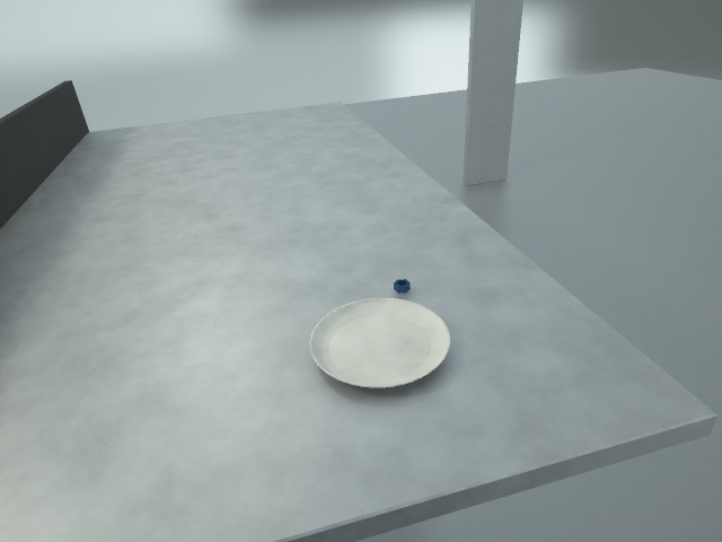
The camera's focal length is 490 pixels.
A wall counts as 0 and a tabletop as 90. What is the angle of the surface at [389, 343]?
around 90°
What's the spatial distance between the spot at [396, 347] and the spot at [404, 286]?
around 116 mm
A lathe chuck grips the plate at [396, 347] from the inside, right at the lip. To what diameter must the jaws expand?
around 155 mm
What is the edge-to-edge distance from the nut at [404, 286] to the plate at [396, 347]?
around 32 mm
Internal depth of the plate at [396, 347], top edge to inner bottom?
around 11 mm
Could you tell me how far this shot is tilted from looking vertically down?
around 60°
